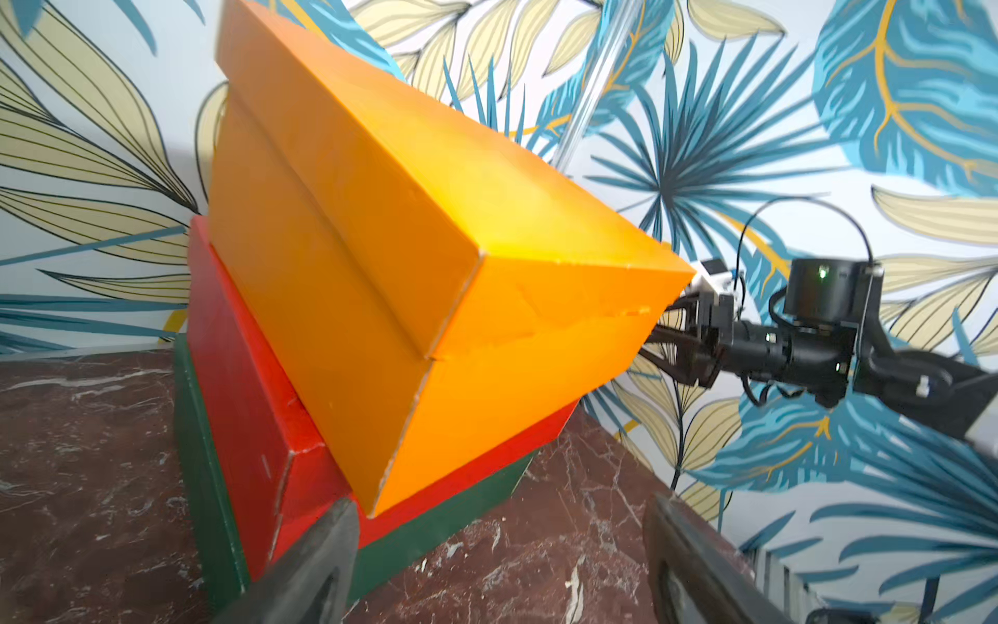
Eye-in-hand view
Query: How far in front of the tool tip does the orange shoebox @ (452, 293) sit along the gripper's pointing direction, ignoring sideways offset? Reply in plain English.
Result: 3.4 centimetres in the pointing direction.
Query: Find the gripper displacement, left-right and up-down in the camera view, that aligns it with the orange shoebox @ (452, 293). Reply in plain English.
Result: Shift 1.4 centimetres left and 4.5 centimetres up.
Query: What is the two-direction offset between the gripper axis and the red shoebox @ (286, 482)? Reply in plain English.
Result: Go 9.9 centimetres left and 5.2 centimetres down.
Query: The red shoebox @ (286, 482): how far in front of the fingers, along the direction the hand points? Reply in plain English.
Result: About 4.9 centimetres.
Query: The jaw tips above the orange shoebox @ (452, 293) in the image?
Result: No.
